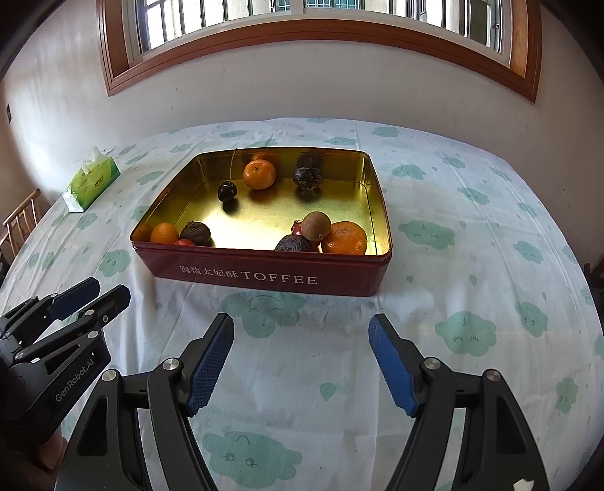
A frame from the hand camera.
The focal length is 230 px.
Q1. Looking at the orange @ (x=259, y=174), how wide is it?
A1. Roughly 4.3 cm.

